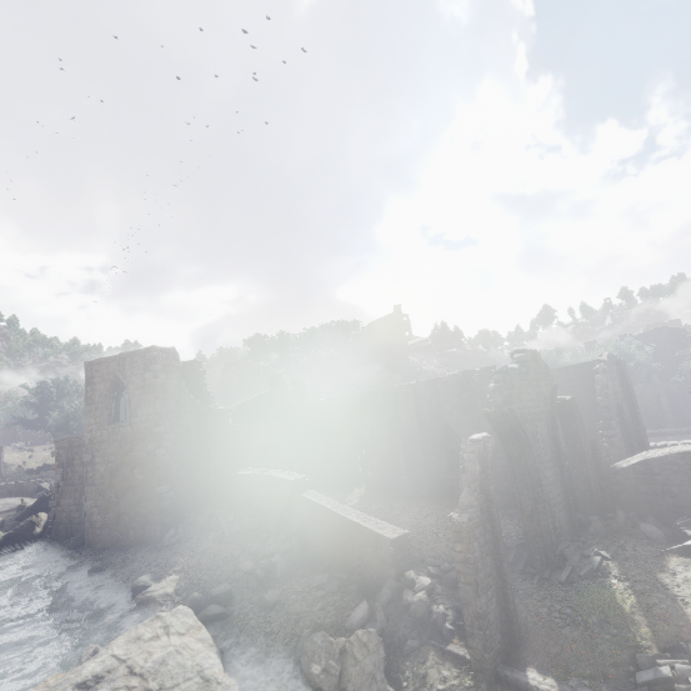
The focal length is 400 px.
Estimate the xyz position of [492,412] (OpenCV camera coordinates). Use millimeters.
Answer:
(5036, 2336, 13352)

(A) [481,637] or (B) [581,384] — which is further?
(B) [581,384]

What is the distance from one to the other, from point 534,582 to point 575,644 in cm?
269

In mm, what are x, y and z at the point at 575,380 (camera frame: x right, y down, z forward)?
(16236, 2555, 27341)

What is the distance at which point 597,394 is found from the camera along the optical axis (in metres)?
22.1

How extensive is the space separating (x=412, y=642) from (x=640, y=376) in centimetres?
4876

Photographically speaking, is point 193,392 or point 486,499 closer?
point 486,499

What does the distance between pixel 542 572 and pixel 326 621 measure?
741 centimetres

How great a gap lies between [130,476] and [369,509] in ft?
46.7

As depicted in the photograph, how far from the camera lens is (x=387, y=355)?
2573 inches

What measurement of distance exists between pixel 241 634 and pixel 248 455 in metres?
15.0

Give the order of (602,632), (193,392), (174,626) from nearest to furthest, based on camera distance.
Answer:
(602,632), (174,626), (193,392)

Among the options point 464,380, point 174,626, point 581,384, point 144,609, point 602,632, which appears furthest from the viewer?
point 581,384

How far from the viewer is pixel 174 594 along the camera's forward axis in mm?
17498

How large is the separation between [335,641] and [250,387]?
193 feet

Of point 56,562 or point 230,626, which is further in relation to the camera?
point 56,562

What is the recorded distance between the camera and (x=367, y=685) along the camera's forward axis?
10262 mm

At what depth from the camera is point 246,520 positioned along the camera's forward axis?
21476 mm

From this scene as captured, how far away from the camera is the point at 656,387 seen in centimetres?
3931

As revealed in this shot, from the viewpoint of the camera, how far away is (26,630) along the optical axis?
18259 mm

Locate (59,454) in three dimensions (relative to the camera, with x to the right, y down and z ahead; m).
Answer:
(-19.86, 7.67, 29.06)

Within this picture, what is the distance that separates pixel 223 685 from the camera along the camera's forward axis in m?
11.6

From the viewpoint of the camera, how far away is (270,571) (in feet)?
55.9
